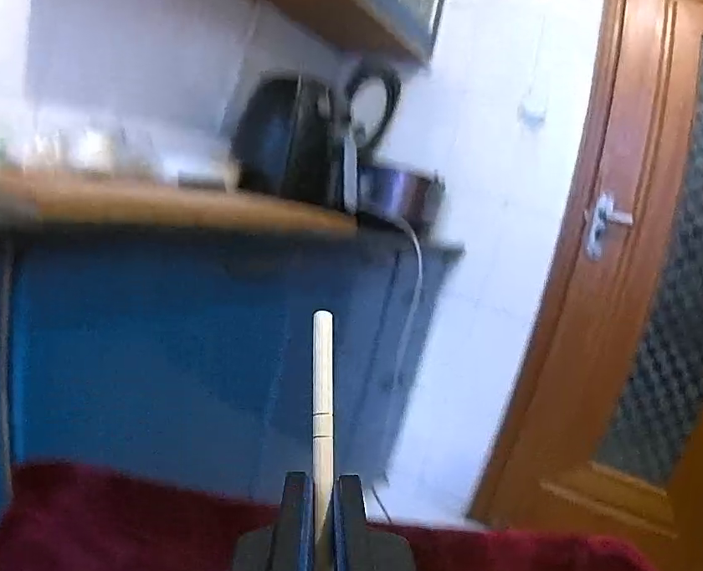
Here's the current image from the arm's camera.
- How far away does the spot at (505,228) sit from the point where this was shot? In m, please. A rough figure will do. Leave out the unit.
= 1.4
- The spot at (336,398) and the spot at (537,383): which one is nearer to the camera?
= spot at (336,398)
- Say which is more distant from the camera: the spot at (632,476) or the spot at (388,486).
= spot at (388,486)
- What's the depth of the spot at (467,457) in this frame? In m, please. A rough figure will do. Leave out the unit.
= 1.5
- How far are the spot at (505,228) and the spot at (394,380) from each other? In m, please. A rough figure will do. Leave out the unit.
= 0.5
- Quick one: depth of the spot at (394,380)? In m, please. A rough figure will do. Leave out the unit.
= 1.4
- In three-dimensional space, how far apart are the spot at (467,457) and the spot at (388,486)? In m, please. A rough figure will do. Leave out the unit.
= 0.3
